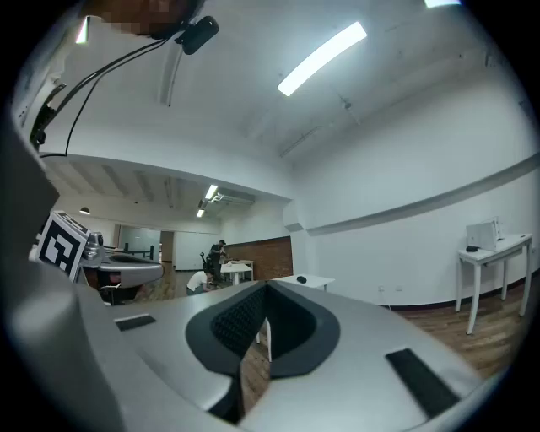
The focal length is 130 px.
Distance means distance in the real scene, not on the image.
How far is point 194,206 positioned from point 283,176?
4.81m

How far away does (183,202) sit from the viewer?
5.12 meters

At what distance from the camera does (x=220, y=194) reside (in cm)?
357.6

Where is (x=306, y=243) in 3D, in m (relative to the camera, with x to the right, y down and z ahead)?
(0.742, 0.583, 2.454)

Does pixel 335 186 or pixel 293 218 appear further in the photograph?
pixel 293 218

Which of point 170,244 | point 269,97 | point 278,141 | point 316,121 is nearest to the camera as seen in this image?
point 269,97

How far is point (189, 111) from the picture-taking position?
1547mm

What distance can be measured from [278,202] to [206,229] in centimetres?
487.9

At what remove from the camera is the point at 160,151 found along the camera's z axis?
4.321 ft

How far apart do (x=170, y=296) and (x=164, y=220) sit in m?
4.39

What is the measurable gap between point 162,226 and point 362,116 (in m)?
8.12

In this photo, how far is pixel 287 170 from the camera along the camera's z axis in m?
2.73

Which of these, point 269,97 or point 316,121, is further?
point 316,121

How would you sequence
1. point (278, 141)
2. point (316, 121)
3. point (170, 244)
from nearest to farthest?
1. point (316, 121)
2. point (278, 141)
3. point (170, 244)

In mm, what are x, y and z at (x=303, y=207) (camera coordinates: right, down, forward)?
(708, -153, 2615)

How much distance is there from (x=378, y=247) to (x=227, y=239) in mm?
5929

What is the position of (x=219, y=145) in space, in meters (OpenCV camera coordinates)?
(-0.821, -1.135, 1.862)

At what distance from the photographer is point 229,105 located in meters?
1.60

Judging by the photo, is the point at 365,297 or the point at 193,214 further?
the point at 193,214

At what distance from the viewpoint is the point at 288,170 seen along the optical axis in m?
2.78

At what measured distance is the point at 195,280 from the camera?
229.6 cm

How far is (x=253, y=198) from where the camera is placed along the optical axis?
444.7 cm

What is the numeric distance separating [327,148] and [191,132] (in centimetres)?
246.3
